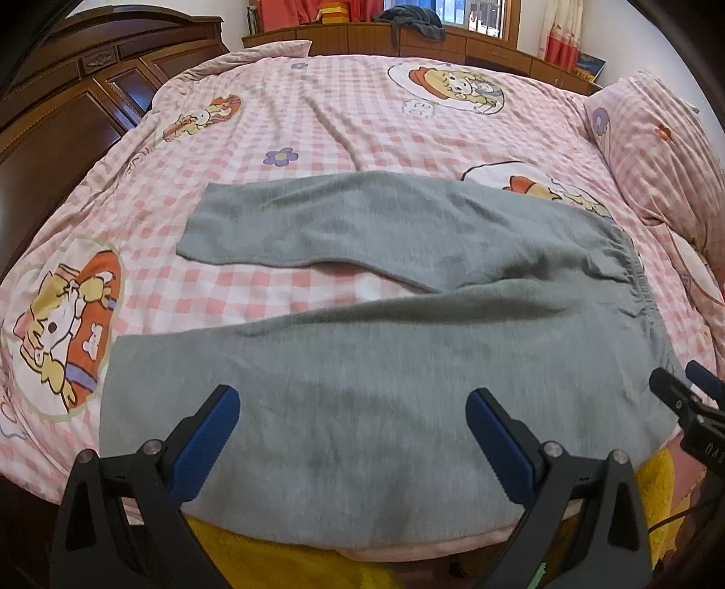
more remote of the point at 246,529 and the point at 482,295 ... The point at 482,295.
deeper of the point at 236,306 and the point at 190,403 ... The point at 236,306.
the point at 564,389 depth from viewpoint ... 16 cm.
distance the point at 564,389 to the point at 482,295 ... 10 cm.
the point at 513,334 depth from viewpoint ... 19 cm.
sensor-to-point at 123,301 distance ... 22 cm.
